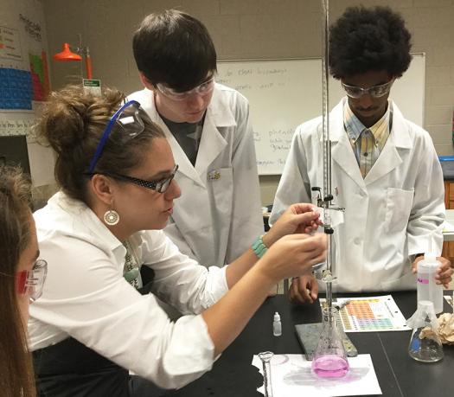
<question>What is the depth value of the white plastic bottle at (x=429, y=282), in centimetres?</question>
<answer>165.6 centimetres.</answer>
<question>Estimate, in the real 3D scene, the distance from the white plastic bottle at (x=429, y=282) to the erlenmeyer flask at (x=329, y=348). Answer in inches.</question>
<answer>13.4 inches.</answer>
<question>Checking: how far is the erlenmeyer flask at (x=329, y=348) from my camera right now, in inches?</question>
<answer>58.5 inches.</answer>
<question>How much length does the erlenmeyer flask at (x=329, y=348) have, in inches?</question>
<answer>6.0 inches.</answer>
